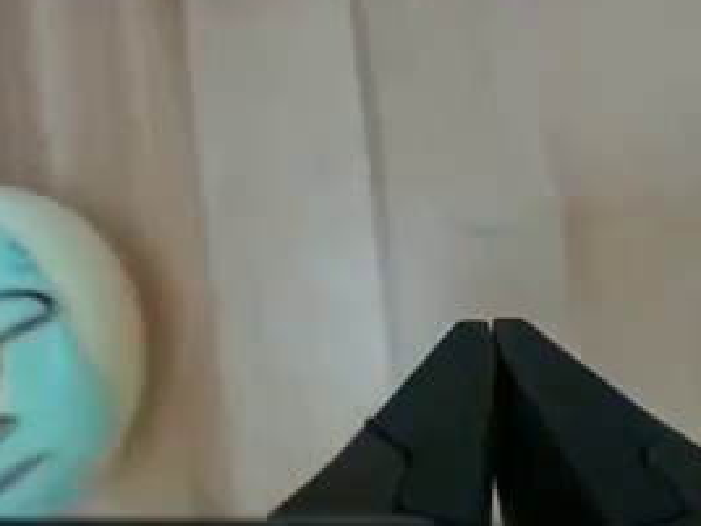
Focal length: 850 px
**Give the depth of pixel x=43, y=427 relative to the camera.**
20.6 centimeters

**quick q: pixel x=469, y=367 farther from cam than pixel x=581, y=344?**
nope

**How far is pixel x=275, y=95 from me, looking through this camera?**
20.8 centimeters

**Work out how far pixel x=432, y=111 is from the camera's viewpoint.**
19.6 centimeters

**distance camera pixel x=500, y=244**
19.3 centimeters

